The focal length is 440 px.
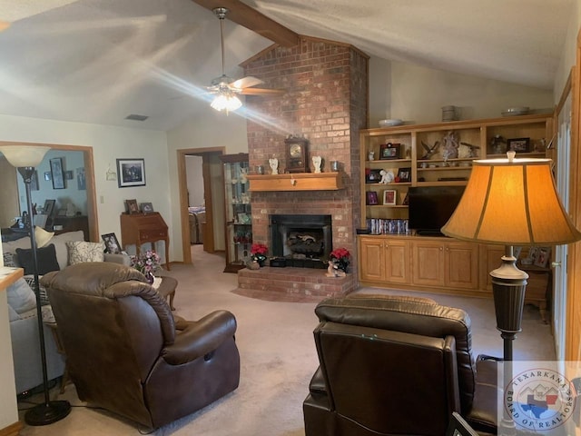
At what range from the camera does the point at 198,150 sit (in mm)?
7512

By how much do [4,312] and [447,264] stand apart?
4.47m

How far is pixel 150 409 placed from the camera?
2.55 metres

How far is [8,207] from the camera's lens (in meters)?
8.18

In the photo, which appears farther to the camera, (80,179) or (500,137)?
(80,179)

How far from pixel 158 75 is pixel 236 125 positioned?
178 centimetres

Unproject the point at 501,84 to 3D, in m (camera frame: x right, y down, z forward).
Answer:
(2.51, -1.59, 5.23)

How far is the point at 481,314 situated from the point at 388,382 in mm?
3245

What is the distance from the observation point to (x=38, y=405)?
9.72 ft

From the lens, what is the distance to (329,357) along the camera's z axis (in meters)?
1.88

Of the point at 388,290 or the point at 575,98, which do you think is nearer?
the point at 575,98

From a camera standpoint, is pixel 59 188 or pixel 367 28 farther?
pixel 59 188

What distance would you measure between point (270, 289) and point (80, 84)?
11.2 ft

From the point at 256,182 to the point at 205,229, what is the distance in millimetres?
3075

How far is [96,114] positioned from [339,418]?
5639 mm

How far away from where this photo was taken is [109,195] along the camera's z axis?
677 cm

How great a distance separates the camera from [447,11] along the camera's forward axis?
2.75 m

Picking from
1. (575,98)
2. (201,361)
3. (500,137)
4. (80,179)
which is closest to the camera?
(575,98)

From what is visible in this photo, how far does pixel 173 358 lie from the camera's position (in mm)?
2568

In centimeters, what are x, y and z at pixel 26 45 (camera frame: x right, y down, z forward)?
(-249, -162, 415)

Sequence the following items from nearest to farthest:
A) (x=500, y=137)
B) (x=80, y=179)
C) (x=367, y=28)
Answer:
(x=367, y=28) → (x=500, y=137) → (x=80, y=179)

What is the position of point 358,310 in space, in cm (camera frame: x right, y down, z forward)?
(28, 39, 185)

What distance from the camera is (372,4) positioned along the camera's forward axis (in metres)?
3.02
